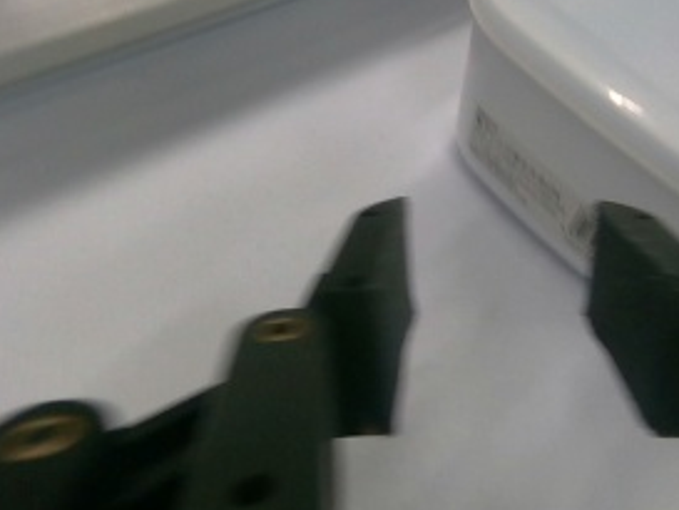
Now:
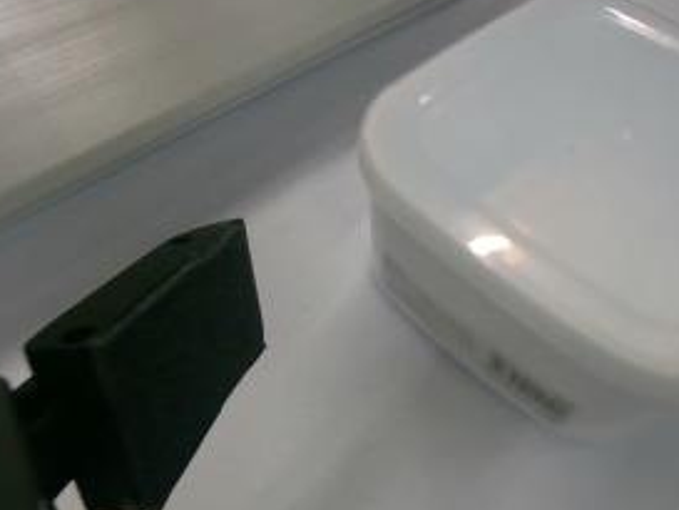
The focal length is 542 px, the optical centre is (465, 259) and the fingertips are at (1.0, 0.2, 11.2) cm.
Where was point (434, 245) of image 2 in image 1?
[545, 77]
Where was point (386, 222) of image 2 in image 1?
[493, 60]
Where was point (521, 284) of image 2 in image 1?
[638, 118]
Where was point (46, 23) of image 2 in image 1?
out of view
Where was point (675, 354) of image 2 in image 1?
out of view
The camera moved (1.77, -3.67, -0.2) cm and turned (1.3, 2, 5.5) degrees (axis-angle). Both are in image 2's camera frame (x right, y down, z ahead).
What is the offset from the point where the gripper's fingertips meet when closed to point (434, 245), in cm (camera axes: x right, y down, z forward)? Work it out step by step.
In image 1: (545, 77)
Lens distortion: small
Without the rotation = (545, 77) rotated by (-1.3, -2, -5.5) degrees = (508, 85)
Disparity in y = 85 - 245 = -160 px
Pixels from centre = 85 - 259 = -174 px
Depth = (focal length * move down - pixels from centre * move ahead) / disparity = (542 * (-3.67) - (-174) * (-0.2)) / (-160) = (-1989.14 - 34.8) / (-160) = -2023.94 / (-160) = 12.6 cm
Right of the camera = (x - centre x) * depth / focal length = (434 - 465) * 12.6 / 542 = -0.7 cm
Down from the camera = (y - centre y) * depth / focal length = (245 - 259) * 12.6 / 542 = -0.3 cm
From the fingertips = (right, down, depth) - fingertips = (-0.7, -0.3, 12.6) - (1.0, 0.2, 11.2) = (-1.7, -0.5, 1.4) cm
Between the fingers? no
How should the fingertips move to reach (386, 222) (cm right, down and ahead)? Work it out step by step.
In image 1: (493, 60)
Lens distortion: small
Without the rotation = (493, 60) rotated by (-1.3, -2, -5.5) degrees = (455, 73)
Disparity in y = 73 - 222 = -149 px
Pixels from centre = 73 - 259 = -186 px
Depth = (focal length * move down - pixels from centre * move ahead) / disparity = (542 * (-3.67) - (-186) * (-0.2)) / (-149) = (-1989.14 - 37.2) / (-149) = -2026.34 / (-149) = 13.6 cm
Right of the camera = (x - centre x) * depth / focal length = (386 - 465) * 13.6 / 542 = -2.0 cm
Down from the camera = (y - centre y) * depth / focal length = (222 - 259) * 13.6 / 542 = -0.9 cm
From the fingertips = (right, down, depth) - fingertips = (-2.0, -0.9, 13.6) - (1.0, 0.2, 11.2) = (-3.0, -1.1, 2.4) cm
Between the fingers? no
